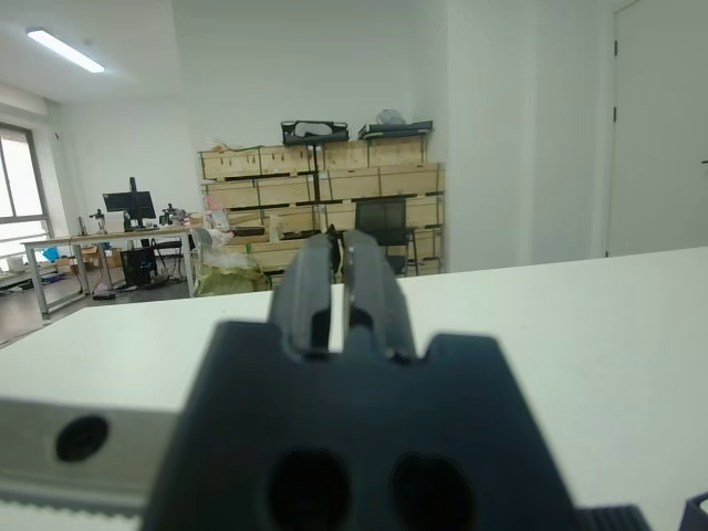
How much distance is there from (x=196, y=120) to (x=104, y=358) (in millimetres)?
3265

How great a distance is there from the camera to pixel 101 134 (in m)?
4.699

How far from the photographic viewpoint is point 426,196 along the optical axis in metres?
2.658

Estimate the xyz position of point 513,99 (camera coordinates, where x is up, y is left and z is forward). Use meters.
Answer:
(1.208, -1.287, 2.335)

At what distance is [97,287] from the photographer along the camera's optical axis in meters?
3.764

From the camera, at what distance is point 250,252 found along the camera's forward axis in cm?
260.3

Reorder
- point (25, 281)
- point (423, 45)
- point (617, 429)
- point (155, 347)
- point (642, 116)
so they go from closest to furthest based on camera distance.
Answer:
point (617, 429), point (155, 347), point (642, 116), point (423, 45), point (25, 281)

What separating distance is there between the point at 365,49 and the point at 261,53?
0.954 metres

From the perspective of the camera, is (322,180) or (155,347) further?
(322,180)

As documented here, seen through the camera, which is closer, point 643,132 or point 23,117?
point 643,132

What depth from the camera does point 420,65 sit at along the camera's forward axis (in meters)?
2.802

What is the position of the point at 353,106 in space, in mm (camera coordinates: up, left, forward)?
(1530, -181, 3109)

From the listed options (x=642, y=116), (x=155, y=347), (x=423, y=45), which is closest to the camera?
(x=155, y=347)

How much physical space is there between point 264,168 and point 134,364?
2.583 metres

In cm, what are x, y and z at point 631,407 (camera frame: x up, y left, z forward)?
(-10.6, -22.4, 24.1)

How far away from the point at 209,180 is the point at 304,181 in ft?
2.716

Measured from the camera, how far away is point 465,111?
2.369 metres

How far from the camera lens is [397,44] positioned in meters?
2.972

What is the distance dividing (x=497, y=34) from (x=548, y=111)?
0.645m

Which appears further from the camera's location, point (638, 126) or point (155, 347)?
point (638, 126)

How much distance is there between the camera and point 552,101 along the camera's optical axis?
2321 mm

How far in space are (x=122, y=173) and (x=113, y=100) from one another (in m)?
1.007

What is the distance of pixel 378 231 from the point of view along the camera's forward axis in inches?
98.10
